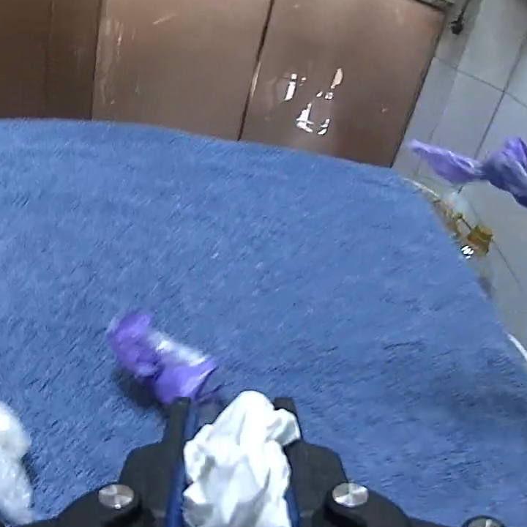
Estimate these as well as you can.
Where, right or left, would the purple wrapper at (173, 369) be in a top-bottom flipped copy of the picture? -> Left
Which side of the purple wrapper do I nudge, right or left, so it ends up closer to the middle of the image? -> Left
